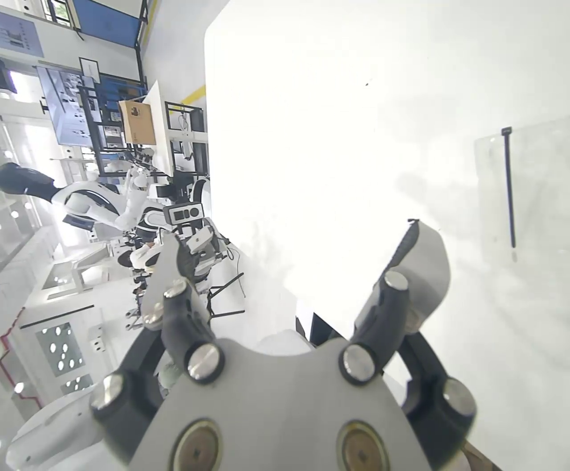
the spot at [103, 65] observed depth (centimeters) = 356.1
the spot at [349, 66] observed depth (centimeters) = 25.0
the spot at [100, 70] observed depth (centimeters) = 355.1
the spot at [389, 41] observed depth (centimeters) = 21.3
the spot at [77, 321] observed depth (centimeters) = 399.2
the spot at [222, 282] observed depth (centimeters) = 273.4
